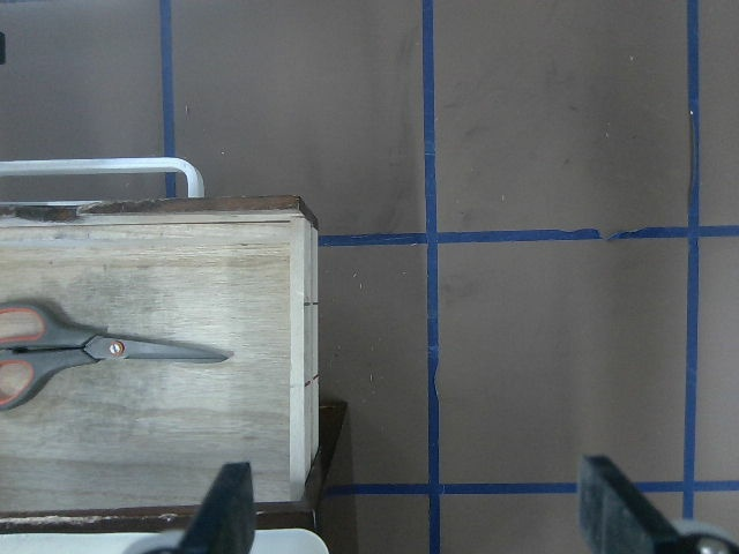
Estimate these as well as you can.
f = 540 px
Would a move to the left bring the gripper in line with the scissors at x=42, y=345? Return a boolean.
True

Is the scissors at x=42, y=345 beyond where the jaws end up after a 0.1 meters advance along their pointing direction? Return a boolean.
True

